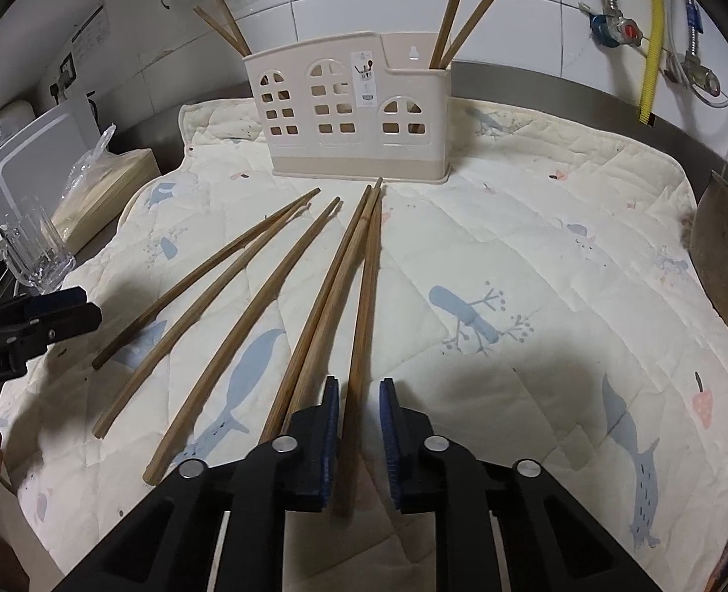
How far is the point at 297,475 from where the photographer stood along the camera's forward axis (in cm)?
6.8

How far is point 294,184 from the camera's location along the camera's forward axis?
290mm

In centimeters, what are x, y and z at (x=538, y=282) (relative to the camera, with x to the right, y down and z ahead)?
(10.8, -0.9, 16.7)

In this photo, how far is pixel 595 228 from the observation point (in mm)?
204

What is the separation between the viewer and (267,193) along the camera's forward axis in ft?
0.94

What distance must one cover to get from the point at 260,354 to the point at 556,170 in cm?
34.2

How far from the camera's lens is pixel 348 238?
207 millimetres

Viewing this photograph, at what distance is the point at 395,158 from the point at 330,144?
0.209 feet

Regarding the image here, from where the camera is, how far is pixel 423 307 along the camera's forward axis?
16.3 centimetres

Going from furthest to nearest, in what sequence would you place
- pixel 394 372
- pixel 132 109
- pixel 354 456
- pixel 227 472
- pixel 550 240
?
pixel 132 109 → pixel 550 240 → pixel 394 372 → pixel 354 456 → pixel 227 472

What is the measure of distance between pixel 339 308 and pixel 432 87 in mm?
189

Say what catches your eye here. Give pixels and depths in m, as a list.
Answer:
- chopsticks [335,274]: 0.184 m

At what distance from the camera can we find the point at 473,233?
206 millimetres

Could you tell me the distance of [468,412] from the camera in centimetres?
11.9

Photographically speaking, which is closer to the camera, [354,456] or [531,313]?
[354,456]

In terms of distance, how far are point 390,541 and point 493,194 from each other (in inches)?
10.33

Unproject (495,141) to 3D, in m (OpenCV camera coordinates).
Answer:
(0.150, -0.178, 0.295)

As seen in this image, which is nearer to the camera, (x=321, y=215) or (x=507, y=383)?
(x=507, y=383)
